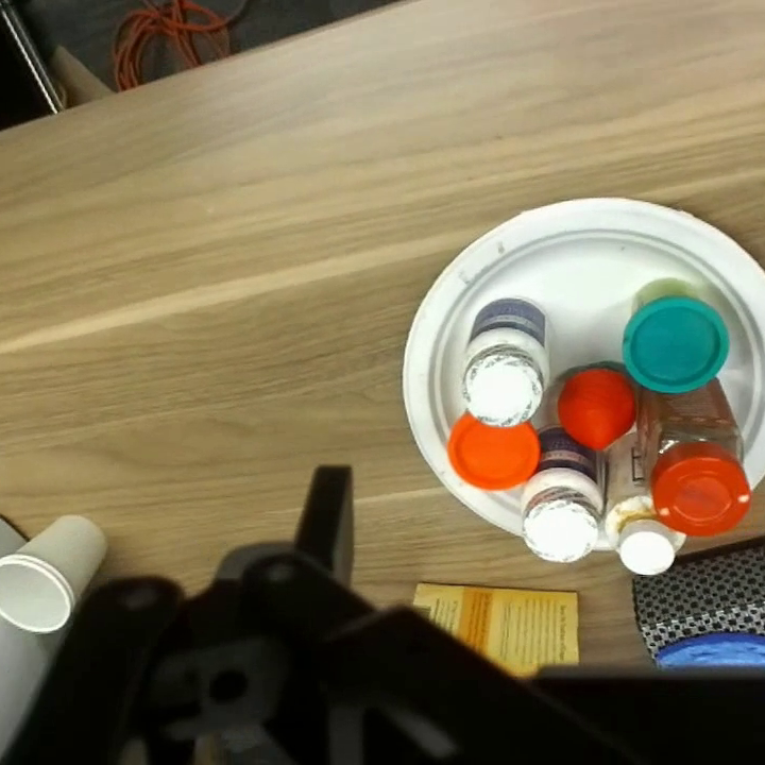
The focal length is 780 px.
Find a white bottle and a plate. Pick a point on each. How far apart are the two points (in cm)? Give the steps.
White bottle: at (505, 378), depth ≈ 37.8 cm
Plate: at (580, 251), depth ≈ 42.6 cm
Difference in the image plane ≈ 8.4 cm
Depth difference = 42.6 − 37.8 = 4.8 cm
Distance = √(difference in the image plane² + depth difference²) = √(8.4² + 4.8²) = 9.7 cm
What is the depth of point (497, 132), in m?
0.413
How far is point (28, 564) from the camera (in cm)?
51.9
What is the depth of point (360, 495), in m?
0.525
